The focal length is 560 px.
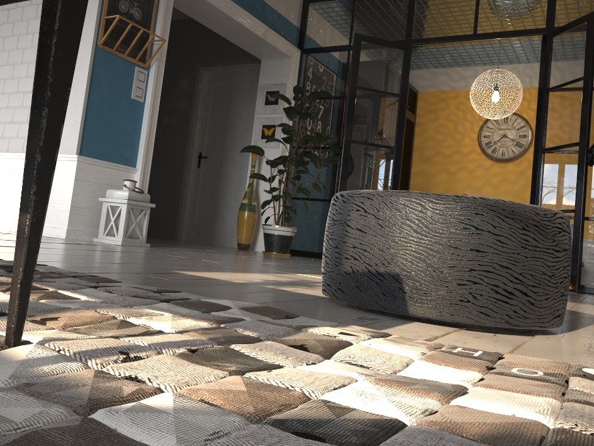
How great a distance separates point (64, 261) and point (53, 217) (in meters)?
2.10

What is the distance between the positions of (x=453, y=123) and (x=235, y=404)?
8.12 m

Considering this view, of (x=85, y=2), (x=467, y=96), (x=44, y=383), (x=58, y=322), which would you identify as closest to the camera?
(x=44, y=383)

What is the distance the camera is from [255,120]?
6431 millimetres

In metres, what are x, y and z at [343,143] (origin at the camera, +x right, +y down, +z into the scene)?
(0.46, -0.79, 5.50)

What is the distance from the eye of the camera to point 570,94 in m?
4.69

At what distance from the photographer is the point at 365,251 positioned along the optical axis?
59.2 inches

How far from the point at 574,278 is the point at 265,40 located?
371 cm

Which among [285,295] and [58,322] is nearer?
[58,322]

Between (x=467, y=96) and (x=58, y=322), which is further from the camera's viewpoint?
(x=467, y=96)

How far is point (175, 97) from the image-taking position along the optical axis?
292 inches

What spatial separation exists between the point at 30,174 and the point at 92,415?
302 millimetres

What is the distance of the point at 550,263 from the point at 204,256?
104 inches

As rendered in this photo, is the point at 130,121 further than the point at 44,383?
Yes

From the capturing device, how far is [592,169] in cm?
481

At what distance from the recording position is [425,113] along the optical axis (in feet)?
27.3

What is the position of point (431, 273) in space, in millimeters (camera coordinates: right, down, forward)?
(336, 126, 1406)

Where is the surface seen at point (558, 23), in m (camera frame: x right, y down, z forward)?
(2.41, -1.83, 5.03)

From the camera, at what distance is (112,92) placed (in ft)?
13.6

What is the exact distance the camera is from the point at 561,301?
151 centimetres

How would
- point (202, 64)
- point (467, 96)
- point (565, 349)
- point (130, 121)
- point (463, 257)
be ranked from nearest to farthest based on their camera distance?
point (565, 349), point (463, 257), point (130, 121), point (202, 64), point (467, 96)

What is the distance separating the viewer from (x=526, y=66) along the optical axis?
7666 millimetres

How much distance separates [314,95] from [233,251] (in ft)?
5.82
